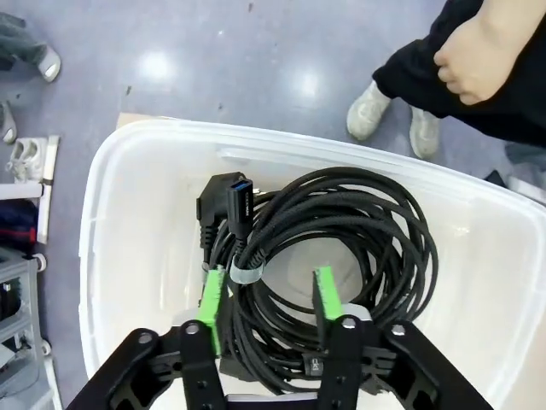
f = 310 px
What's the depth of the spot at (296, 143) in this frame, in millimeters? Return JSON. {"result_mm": 162}
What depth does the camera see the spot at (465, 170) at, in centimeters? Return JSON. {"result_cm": 112.8}
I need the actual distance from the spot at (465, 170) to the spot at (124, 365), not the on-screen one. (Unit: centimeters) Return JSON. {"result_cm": 137.7}
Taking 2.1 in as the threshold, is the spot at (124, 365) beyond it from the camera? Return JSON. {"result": true}
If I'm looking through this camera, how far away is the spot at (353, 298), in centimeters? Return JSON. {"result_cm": 26.9}
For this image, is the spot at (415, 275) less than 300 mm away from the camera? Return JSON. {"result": true}
